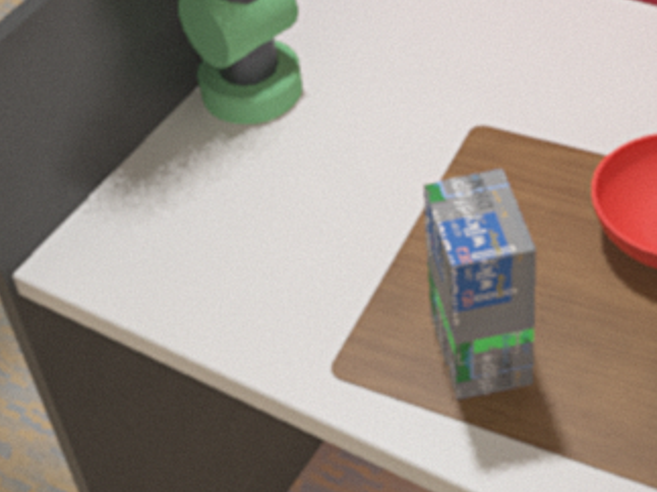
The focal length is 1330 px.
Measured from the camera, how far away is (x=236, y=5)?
1.240 meters

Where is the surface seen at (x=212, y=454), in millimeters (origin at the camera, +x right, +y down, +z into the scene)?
(-148, 266, 1700)

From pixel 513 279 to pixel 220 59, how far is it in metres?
0.428

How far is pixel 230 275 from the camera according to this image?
1.191 metres

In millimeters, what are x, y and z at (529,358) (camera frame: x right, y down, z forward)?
(158, 88, 1053)

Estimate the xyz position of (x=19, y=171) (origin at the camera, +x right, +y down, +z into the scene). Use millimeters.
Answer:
(-276, -66, 1172)

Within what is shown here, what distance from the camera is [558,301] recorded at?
1.134m

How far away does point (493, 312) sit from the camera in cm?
100.3

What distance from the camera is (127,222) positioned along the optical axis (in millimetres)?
1249

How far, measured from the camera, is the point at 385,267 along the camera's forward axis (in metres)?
1.181

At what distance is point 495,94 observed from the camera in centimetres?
132.4

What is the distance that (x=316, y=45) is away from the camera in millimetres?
1403

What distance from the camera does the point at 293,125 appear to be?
4.333ft
